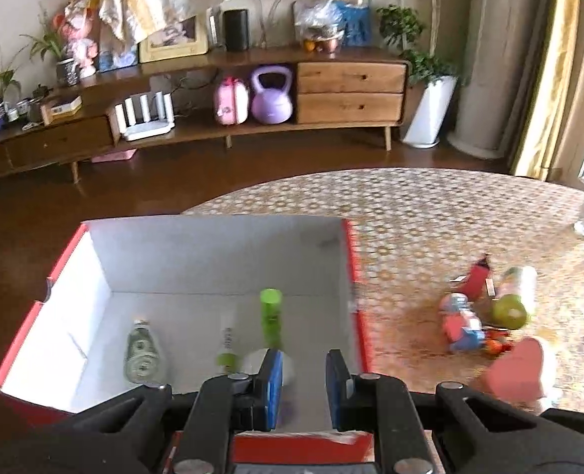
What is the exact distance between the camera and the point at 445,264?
45.1 cm

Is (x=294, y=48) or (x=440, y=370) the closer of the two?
(x=440, y=370)

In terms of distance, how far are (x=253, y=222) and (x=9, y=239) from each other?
1.558m

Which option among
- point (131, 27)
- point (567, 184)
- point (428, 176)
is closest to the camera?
point (428, 176)

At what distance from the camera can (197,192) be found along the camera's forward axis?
1527 millimetres

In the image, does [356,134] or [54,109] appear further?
[356,134]

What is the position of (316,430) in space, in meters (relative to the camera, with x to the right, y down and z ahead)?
(0.020, 0.162, 0.287)

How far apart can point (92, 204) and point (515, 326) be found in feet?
5.304

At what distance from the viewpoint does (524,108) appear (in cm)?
147.7

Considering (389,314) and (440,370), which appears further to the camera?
(389,314)

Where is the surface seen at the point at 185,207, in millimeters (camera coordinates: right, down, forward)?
(-423, -122, 1449)

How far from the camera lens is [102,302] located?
38.5 cm

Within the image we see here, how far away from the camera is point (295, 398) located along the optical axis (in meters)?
0.311

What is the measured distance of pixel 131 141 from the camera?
1.570m

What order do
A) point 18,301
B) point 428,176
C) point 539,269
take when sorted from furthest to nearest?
1. point 18,301
2. point 428,176
3. point 539,269

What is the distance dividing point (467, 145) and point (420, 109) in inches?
14.38

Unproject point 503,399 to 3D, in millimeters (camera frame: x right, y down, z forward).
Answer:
(200, 150, 289)

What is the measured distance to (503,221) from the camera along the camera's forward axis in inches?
20.81

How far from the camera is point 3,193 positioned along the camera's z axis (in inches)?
63.42

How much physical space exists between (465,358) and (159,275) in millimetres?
337

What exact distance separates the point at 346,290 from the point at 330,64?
1.410 m

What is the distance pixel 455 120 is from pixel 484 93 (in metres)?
0.292

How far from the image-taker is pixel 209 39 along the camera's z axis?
1583mm
